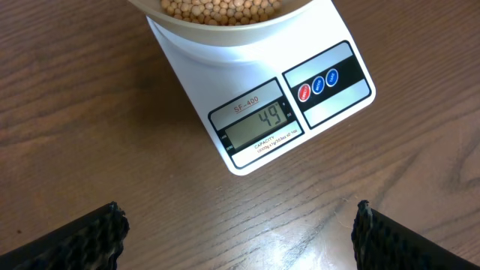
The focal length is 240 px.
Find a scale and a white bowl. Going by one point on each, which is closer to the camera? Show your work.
Scale: at (274, 88), depth ≈ 21.3 cm
White bowl: at (215, 36), depth ≈ 13.9 cm
Compare the depths: 13.9 < 21.3
Answer: white bowl
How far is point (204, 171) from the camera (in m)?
0.217
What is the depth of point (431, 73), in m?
0.234
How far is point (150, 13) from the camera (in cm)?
12.4
